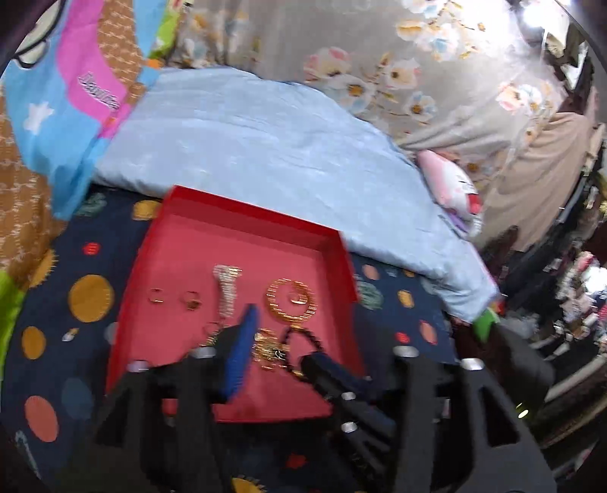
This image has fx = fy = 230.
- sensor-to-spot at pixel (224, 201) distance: 10.7 inches
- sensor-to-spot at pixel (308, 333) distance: 10.1 inches
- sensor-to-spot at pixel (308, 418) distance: 7.4 inches
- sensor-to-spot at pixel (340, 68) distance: 30.0 inches
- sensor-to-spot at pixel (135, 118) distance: 11.7 inches
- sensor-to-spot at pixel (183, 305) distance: 8.3 inches
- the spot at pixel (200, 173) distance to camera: 11.8 inches
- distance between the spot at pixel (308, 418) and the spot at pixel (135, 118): 20.7 inches
